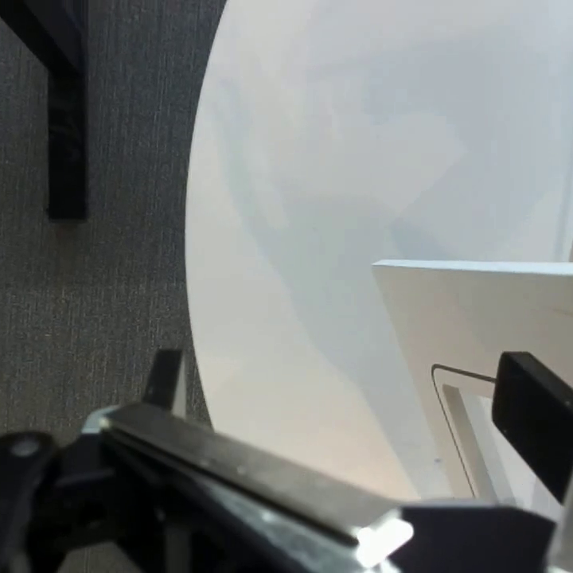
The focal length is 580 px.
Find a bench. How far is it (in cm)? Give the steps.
Position in the image: (294, 200)
Endpoints: (187, 190), (551, 258)
Apparent size = sqrt((551 - 187)^2 + (258 - 190)^2) = 370 px
Physical size: about 26.6 cm
Distance from the camera = focal length * physical size / apparent size = 580 * 26.6 / 370 = 41.7 cm
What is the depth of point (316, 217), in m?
0.42
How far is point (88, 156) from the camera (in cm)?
113.2
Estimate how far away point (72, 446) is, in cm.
12.0
